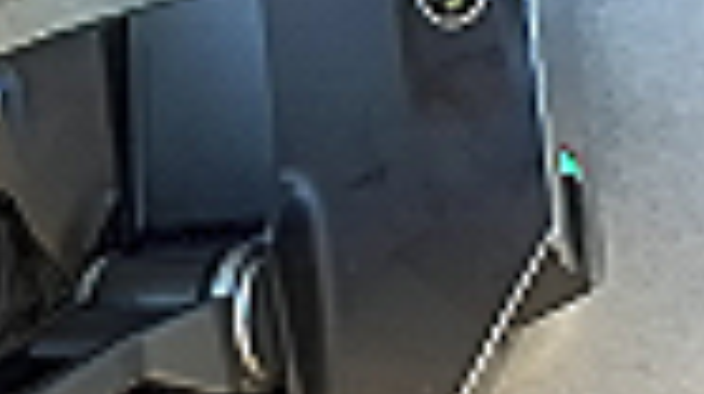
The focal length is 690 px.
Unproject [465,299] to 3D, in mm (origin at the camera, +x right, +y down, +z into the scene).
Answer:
(81, 74, 510)

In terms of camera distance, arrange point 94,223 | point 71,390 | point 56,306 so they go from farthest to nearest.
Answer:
point 94,223 > point 56,306 > point 71,390

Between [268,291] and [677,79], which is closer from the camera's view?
[268,291]

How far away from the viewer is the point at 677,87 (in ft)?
2.375

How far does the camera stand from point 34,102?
670 mm

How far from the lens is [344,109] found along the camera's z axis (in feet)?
1.785

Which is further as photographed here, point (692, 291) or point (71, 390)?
point (692, 291)

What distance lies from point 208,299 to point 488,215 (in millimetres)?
207

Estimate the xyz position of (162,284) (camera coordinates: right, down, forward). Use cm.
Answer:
(-13.9, 6.4, 49.2)

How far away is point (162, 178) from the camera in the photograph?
0.644 meters

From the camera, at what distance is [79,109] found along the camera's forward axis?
2.138ft

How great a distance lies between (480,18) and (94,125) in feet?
1.239

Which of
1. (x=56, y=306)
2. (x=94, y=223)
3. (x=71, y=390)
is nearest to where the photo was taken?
(x=71, y=390)

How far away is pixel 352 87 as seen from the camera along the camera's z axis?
1.776ft

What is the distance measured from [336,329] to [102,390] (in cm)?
22.4

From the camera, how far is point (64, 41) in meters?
0.649

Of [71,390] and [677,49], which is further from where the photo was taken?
[677,49]

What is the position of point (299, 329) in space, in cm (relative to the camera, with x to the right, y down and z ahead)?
(-4.3, 10.6, 54.6)

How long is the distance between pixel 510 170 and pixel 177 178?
1.024 ft

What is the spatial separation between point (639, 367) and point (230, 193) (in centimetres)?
49.1

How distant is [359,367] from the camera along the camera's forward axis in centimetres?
54.3

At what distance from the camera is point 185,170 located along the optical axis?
0.636 m

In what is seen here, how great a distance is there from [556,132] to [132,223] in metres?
0.389
